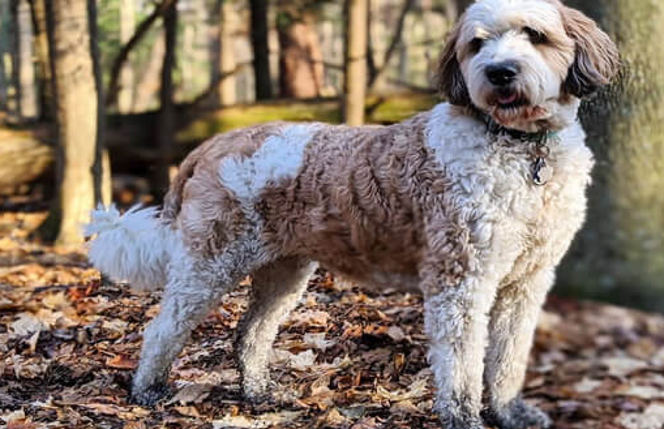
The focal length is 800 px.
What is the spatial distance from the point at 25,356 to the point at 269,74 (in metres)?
2.65

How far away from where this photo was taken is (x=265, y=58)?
17.5ft

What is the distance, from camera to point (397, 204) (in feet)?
10.9

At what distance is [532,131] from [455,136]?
0.31m

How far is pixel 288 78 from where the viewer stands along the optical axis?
5035 mm

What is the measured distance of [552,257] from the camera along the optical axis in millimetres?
3481

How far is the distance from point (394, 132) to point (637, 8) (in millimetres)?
2462

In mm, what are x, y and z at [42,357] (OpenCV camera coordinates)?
(-1065, 528, 3010)

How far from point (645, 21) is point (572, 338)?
8.57 feet

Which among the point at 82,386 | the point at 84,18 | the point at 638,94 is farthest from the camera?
the point at 638,94

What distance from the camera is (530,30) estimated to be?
303 centimetres

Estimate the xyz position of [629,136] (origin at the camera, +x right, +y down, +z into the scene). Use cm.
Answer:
(201, -53, 536)

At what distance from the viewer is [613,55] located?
3280mm

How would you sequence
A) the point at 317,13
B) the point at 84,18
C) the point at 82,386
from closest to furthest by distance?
1. the point at 82,386
2. the point at 84,18
3. the point at 317,13

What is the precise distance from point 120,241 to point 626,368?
4.15 m

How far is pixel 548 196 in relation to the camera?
3.25 m

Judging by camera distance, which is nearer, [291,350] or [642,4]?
[291,350]

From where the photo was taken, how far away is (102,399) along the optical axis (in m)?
3.08

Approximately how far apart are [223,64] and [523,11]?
110 inches

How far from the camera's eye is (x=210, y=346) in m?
3.43

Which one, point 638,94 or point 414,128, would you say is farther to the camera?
point 638,94

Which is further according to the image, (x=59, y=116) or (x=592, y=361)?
(x=592, y=361)

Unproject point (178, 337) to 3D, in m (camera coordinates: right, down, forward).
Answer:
(-0.63, 0.50, 3.32)
